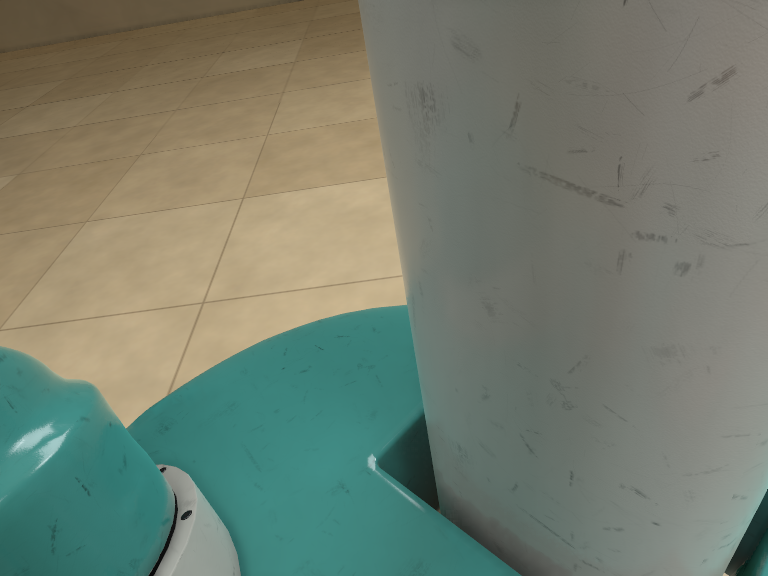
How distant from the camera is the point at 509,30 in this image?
0.406ft

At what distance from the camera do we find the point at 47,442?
20.7 centimetres

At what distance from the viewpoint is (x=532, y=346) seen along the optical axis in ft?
0.585

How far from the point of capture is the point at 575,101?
0.122 m

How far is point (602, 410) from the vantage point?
0.173m

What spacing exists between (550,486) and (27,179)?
8.511 feet

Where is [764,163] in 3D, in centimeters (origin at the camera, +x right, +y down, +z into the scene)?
(7.6, -2.5, 10.7)

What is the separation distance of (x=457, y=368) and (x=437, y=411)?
1.87 inches

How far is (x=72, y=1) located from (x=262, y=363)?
222.15 inches

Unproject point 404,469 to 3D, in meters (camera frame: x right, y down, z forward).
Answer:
(0.013, 0.118, 0.346)

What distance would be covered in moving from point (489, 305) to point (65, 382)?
19.7cm

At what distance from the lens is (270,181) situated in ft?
6.081

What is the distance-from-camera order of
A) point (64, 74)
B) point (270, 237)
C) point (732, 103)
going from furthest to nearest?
point (64, 74)
point (270, 237)
point (732, 103)

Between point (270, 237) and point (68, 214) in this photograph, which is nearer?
point (270, 237)

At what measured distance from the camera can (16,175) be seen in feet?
7.495

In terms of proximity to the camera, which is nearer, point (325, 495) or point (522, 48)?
point (522, 48)

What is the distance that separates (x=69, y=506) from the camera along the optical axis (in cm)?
20.5

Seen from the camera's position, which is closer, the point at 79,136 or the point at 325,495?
the point at 325,495

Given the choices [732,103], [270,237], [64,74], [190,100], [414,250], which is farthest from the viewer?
[64,74]

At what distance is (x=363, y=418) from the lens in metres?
0.341

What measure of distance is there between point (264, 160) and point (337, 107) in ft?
1.736

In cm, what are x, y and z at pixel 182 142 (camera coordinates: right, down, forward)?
(-86.7, -62.6, 229.9)
